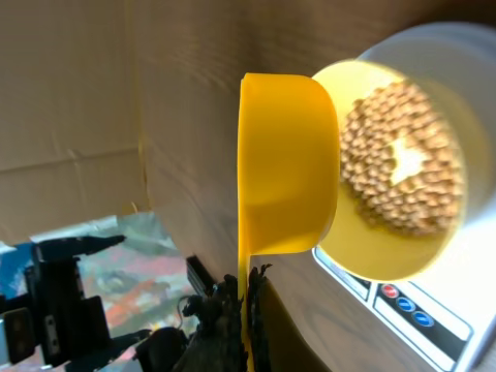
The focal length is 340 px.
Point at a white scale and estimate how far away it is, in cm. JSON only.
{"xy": [442, 309], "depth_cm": 21.7}
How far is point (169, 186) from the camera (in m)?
0.787
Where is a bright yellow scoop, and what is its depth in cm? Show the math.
Location: (289, 127)
Edges: (238, 186), (336, 186)
Size in the image = 336 - 238 = 98 px
Physical size: about 3.1 cm
Distance from the camera = focal length * physical size / size in the image = 340 * 3.1 / 98 = 10.8 cm
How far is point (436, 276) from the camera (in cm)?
21.5
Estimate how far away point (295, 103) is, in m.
0.107
